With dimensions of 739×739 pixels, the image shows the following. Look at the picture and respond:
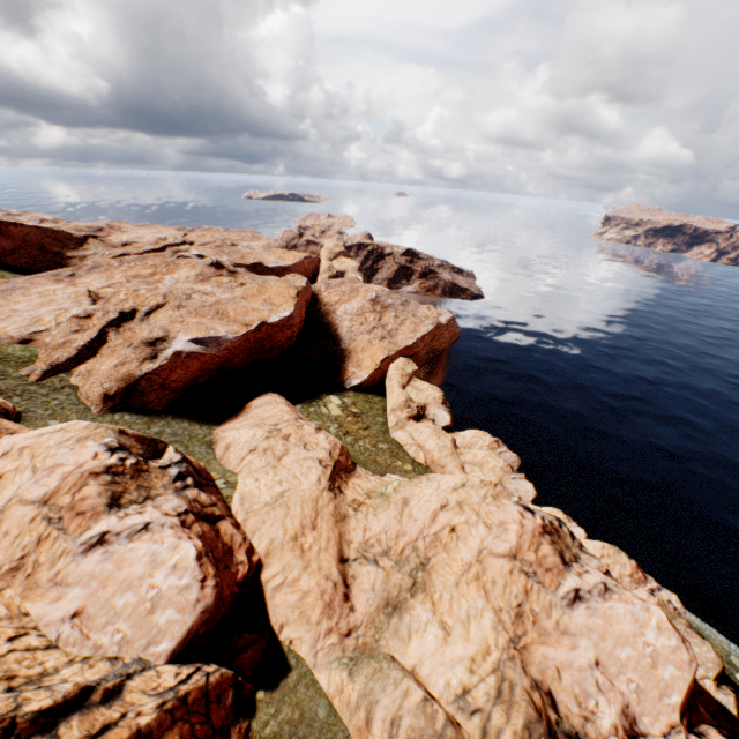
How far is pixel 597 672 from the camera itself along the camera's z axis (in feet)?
61.9

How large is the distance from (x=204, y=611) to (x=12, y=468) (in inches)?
532

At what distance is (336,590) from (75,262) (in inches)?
2808

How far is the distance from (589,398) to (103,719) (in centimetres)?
5965

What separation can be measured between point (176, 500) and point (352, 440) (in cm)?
2003

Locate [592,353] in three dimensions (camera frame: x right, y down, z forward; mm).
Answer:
(41232, -2877, 68188)

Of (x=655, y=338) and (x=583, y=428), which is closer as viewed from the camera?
(x=583, y=428)

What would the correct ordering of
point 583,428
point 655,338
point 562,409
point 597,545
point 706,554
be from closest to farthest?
point 597,545, point 706,554, point 583,428, point 562,409, point 655,338

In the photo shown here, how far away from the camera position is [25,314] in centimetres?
3997

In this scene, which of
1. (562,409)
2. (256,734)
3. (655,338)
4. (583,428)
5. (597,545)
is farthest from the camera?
(655,338)

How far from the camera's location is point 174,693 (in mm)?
13930

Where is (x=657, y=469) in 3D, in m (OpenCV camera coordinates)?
(33.11, 11.48, 42.47)

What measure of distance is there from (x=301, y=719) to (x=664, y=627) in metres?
19.4

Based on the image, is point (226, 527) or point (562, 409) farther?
point (562, 409)

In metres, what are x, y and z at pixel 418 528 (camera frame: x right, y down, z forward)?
(3.19, 10.32, 24.02)

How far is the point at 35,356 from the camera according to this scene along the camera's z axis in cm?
3475

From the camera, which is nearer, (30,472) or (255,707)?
(255,707)

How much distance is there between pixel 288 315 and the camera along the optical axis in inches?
1815

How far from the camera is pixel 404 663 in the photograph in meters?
18.8

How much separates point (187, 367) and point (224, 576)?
21.7m

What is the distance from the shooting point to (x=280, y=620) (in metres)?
19.6

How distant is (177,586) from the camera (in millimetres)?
16547

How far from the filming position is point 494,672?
17984mm
